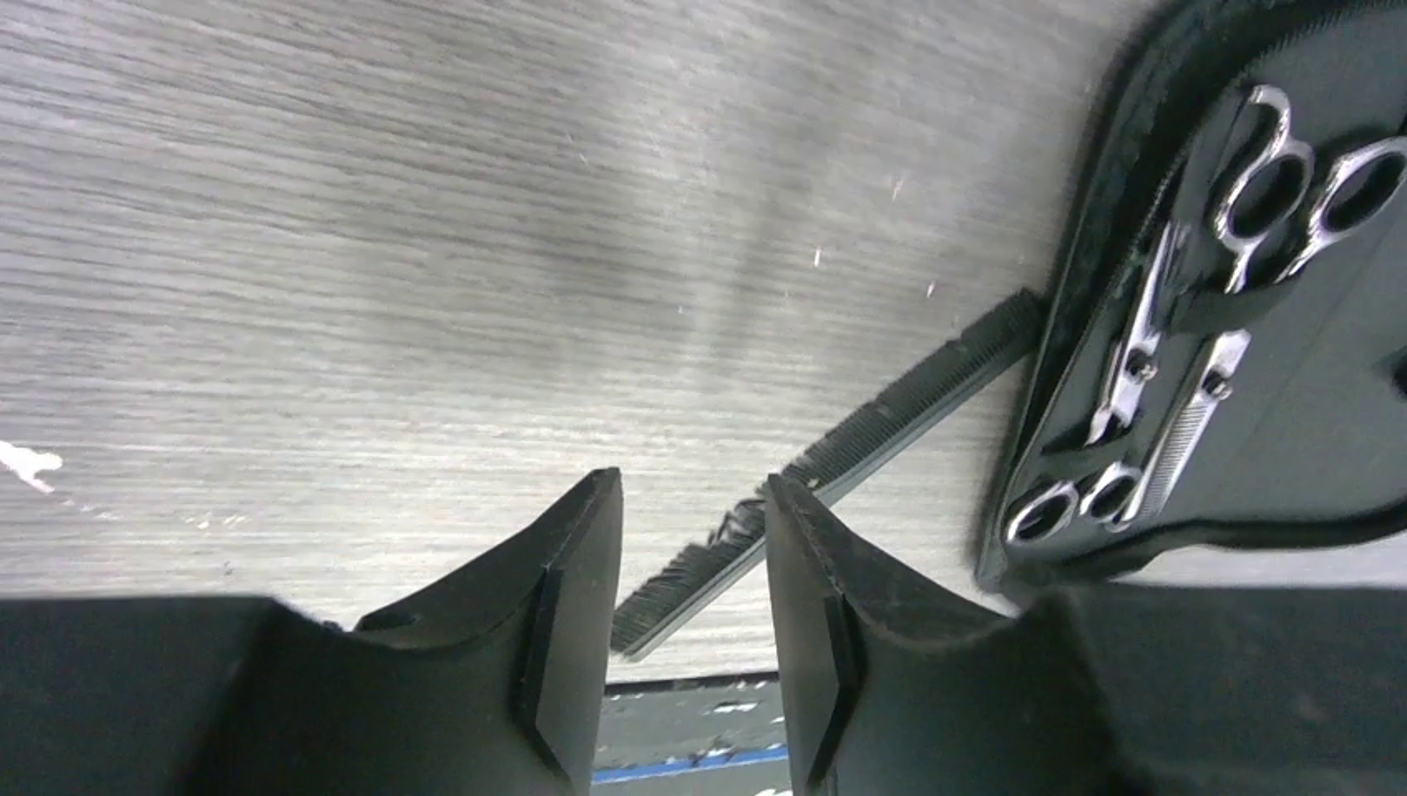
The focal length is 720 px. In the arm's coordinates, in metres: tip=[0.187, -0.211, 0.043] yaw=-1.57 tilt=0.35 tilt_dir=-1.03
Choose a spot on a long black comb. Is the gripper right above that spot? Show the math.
Long black comb: pixel (863, 443)
Spot straight below the gripper: (648, 392)
Gap right in the picture ≈ 0.062 m
Gap up in the picture ≈ -0.034 m
Picture right, in the arm's axes = (cos(yaw), sin(yaw)) = (cos(-1.57), sin(-1.57)) = (0.001, -1.000)
Picture up, in the arm's axes = (-sin(yaw), cos(yaw)) = (1.000, 0.001)
Move = gap right × picture right + gap up × picture up = 0.062 × (0.001, -1.000) + (-0.034) × (1.000, 0.001) = (-0.034, -0.062) m
Goal = tip + move = (0.187, -0.211) + (-0.034, -0.062) = (0.153, -0.273) m
Length of the move = √((-0.034)² + (-0.062)²) = 0.071 m
Lined up (within 0.02 m)? 0.071 ≥ 0.02, so no
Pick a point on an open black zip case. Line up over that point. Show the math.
Open black zip case: pixel (1328, 440)
Spot straight below the gripper: (648, 392)
Gap right in the picture ≈ 0.251 m
Gap up in the picture ≈ -0.070 m
Picture right, in the arm's axes = (cos(yaw), sin(yaw)) = (cos(-1.57), sin(-1.57)) = (0.001, -1.000)
Picture up, in the arm's axes = (-sin(yaw), cos(yaw)) = (1.000, 0.001)
Move = gap right × picture right + gap up × picture up = 0.251 × (0.001, -1.000) + (-0.070) × (1.000, 0.001) = (-0.070, -0.251) m
Goal = tip + move = (0.187, -0.211) + (-0.070, -0.251) = (0.117, -0.462) m
Length of the move = √((-0.070)² + (-0.251)²) = 0.261 m
Lined up already (within 0.02 m)? 0.261 ≥ 0.02, so no
